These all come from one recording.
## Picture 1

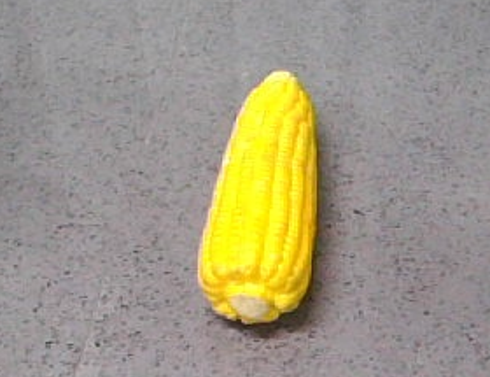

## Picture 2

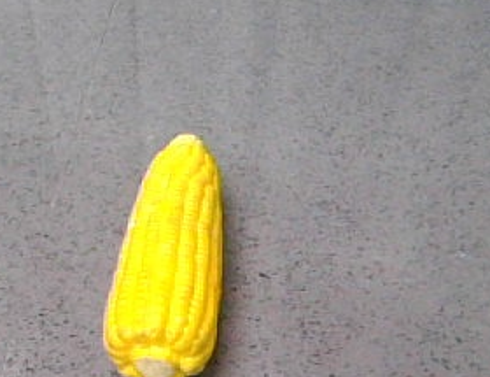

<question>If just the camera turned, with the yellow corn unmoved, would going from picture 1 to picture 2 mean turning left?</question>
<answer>no</answer>
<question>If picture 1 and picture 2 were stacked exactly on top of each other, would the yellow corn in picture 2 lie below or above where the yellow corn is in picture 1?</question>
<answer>below</answer>
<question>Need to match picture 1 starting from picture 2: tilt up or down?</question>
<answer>down</answer>
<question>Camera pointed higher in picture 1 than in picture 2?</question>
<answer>no</answer>
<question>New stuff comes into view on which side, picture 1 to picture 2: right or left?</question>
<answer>right</answer>
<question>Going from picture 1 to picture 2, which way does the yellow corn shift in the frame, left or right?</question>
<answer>left</answer>
